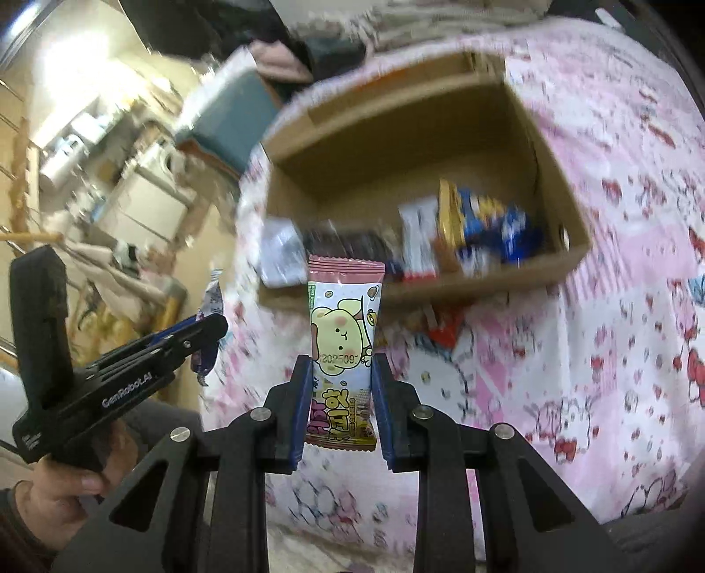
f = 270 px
Estimate depth: the spot at (358, 470).
[a] 34.8cm
[b] 21.8cm
Answer: b
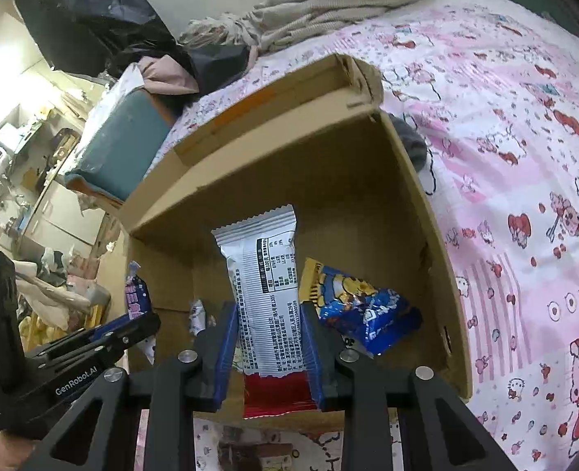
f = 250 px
Estimate depth: the spot at (191, 380).
[a] 4.6cm
[b] 6.6cm
Answer: b
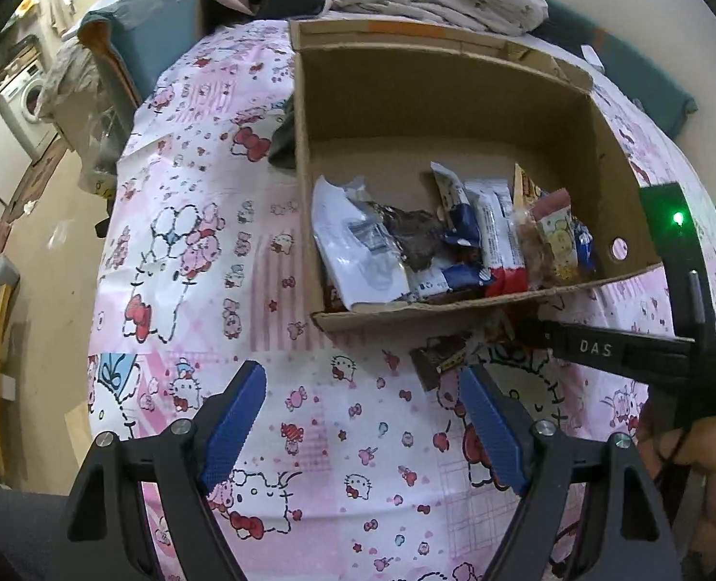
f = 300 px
Estimate depth: the spot at (482, 144).
[a] 5.9cm
[b] 12.6cm
[c] 26.6cm
Answer: c
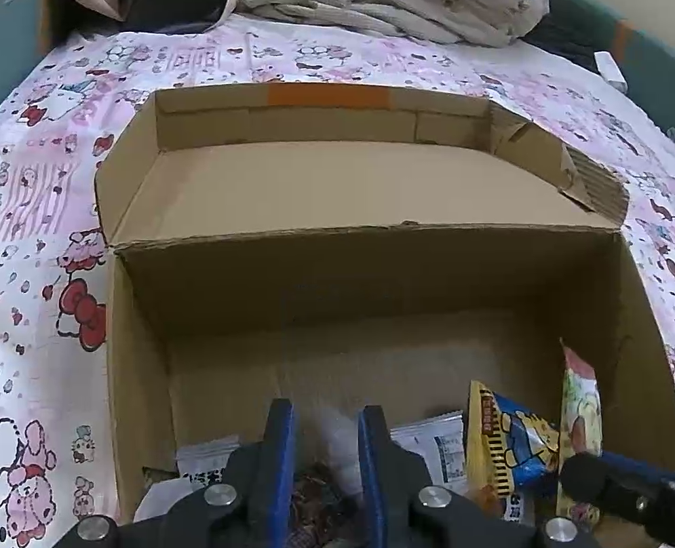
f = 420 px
Estimate depth: the spot at (32, 325).
[a] 24.6cm
[b] 41.8cm
Answer: a
